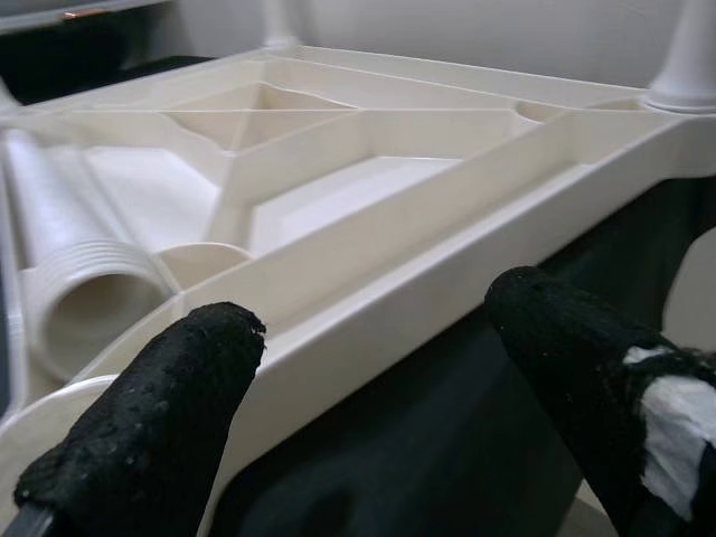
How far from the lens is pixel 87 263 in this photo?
0.459 feet

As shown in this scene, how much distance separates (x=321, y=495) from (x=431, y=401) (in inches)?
1.80

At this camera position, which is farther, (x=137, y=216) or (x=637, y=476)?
(x=137, y=216)

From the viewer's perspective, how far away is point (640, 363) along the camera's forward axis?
0.061 m

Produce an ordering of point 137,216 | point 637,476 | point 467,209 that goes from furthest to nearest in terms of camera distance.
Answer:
point 137,216
point 467,209
point 637,476

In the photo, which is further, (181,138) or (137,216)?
(181,138)

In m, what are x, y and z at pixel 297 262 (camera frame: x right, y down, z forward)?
(-0.025, -0.002, 0.173)

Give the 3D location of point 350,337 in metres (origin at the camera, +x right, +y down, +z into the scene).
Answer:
(-0.004, 0.021, 0.138)

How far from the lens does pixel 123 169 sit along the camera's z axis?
0.344 m

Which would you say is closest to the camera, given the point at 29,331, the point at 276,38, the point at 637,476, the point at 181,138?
the point at 637,476

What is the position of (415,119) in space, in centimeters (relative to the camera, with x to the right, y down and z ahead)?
(3.4, -9.9, 30.4)

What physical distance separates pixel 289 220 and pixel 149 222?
0.084 meters

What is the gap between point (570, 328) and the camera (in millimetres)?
74

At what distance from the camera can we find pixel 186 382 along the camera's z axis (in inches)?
2.72

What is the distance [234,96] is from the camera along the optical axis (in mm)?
411

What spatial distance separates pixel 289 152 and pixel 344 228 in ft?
0.435

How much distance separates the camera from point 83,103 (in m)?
0.449

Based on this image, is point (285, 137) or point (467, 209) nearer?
point (467, 209)

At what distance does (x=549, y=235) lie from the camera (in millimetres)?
195

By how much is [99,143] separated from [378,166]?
26.2 centimetres

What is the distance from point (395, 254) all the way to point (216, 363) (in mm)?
129

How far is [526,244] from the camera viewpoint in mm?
185

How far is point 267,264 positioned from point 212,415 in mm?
93
